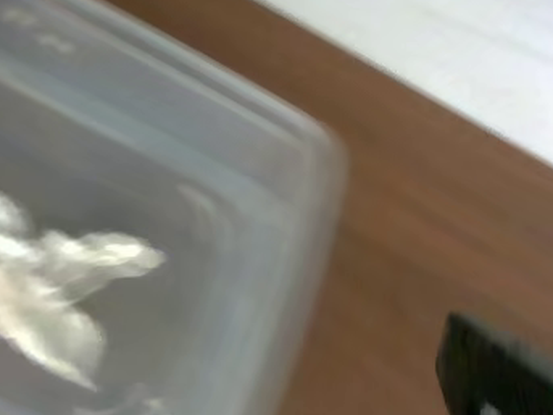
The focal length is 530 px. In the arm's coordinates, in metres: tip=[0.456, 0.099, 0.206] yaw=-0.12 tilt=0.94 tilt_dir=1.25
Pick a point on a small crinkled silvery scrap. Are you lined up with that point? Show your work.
Small crinkled silvery scrap: pixel (12, 276)
Going straight down, the gripper lands at: (97, 390)
Offset right in the image ~ -0.050 m
Offset up in the image ~ 0.053 m
Image right, in the arm's axes = (cos(yaw), sin(yaw)) = (cos(-0.12), sin(-0.12)) = (0.993, -0.120)
Image up, in the arm's axes = (-sin(yaw), cos(yaw)) = (0.120, 0.993)
Move = offset right * image right + offset up * image up = -0.050 * (0.993, -0.120) + 0.053 * (0.120, 0.993) = (-0.043, 0.059) m
Goal = tip + move = (0.456, 0.099) + (-0.043, 0.059) = (0.413, 0.158) m
Distance to move = sqrt((-0.043)**2 + 0.059**2) = 0.073 m
Lined up (within 0.02 m)? 0.073 >= 0.02, so no
